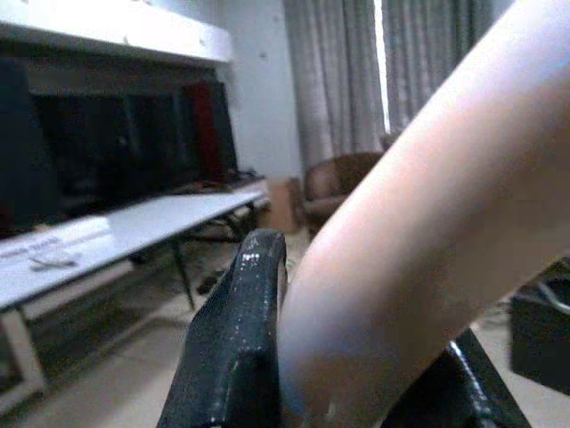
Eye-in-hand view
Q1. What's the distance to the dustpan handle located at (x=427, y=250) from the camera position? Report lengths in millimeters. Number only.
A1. 57

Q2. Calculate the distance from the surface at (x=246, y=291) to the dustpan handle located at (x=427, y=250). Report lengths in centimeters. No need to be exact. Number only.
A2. 3

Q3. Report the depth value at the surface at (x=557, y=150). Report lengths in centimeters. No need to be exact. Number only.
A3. 5

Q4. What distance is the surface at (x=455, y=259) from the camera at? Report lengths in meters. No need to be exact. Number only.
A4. 0.06

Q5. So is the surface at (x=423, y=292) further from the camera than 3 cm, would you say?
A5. Yes

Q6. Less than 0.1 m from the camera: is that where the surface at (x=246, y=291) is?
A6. Yes

